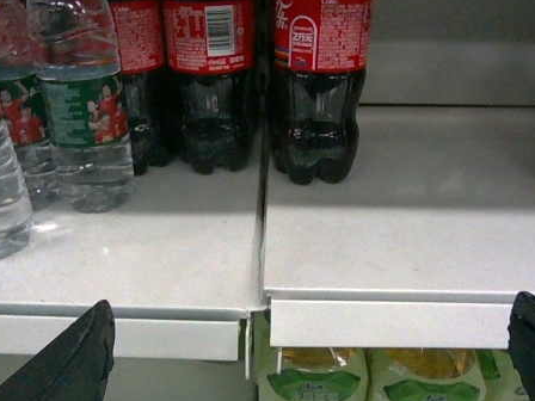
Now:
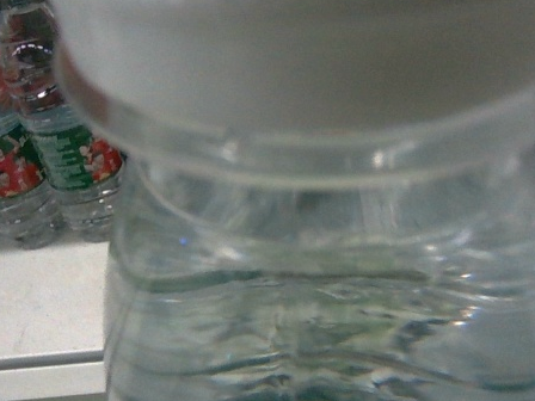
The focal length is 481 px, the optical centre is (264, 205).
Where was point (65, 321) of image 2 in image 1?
[37, 276]
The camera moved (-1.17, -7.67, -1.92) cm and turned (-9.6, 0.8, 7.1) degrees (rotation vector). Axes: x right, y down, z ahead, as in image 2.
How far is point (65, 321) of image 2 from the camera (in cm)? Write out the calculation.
Match in image 1: (37, 276)
Lens distortion: small
Without the rotation = (37, 276) rotated by (9.6, -0.8, -7.1) degrees = (38, 223)
Disparity in y = 223 - 321 = -98 px
Pixels from centre = 223 - 205 = 18 px
Depth = (focal length · move down - pixels from centre · move ahead) / disparity = (481 · (-7.67) - 18 · (-1.92)) / (-98) = (-3689.27 - (-34.56)) / (-98) = -3654.71 / (-98) = 37.3 cm
